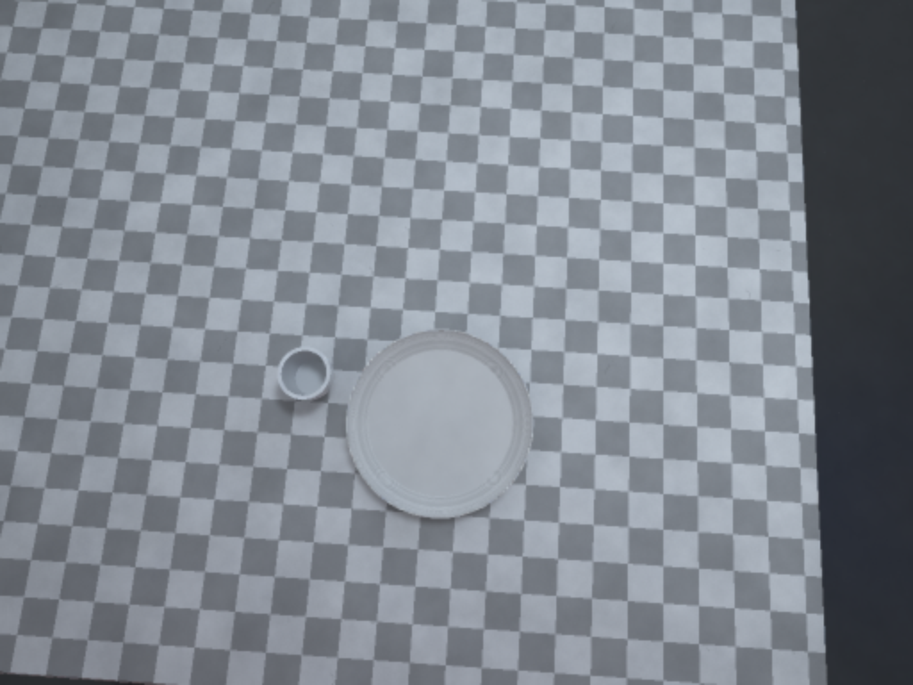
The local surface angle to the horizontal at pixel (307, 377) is 1 degree.
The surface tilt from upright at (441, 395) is 90 degrees.
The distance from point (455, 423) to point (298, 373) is 6.5 in.
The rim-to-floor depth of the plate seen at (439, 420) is 0.5 in.
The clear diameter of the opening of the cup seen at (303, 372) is 1.7 in.
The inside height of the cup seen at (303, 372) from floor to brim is 1.4 in.
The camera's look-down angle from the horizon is 79 degrees.
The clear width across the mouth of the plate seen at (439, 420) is 7.0 in.
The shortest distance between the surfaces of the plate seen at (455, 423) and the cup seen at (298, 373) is 0.8 in.
